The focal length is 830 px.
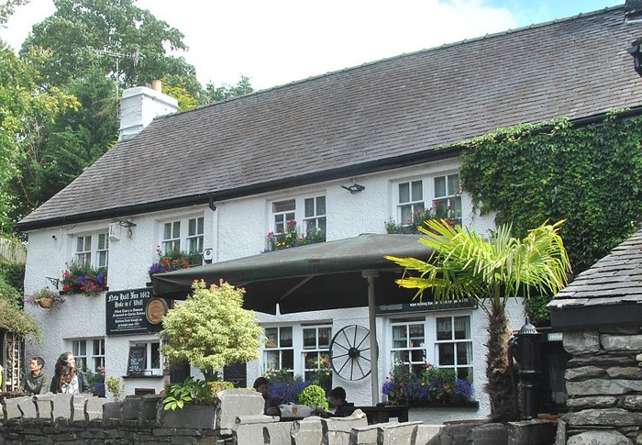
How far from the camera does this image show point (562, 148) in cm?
1384

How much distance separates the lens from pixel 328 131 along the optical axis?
59.7 feet

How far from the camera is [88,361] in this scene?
19.4 m

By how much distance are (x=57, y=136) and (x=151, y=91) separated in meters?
8.86

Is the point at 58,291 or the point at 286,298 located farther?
the point at 58,291

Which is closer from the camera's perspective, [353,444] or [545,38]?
[353,444]

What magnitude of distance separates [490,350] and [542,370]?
2.27 feet

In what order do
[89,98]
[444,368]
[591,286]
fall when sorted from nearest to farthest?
[591,286] < [444,368] < [89,98]

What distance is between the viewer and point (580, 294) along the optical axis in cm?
614

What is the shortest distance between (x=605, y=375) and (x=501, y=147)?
8.87 m

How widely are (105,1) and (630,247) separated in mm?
38910

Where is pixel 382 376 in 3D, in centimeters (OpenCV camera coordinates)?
(113, 280, 1510)

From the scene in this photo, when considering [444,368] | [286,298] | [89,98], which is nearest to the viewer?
[286,298]

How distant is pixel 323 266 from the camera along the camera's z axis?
8361 millimetres

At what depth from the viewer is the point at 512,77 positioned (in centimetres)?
1685

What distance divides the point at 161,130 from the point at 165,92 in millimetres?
13400

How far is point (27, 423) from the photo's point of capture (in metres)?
9.58

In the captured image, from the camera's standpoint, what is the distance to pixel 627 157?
13.2 m

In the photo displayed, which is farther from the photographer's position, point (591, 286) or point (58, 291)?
point (58, 291)

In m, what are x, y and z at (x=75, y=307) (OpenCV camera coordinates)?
(-5.92, 2.05, 19.86)

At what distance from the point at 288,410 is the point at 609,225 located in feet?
22.0

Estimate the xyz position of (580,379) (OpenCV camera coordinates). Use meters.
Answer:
(1.84, 1.12, 5.95)

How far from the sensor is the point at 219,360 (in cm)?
754
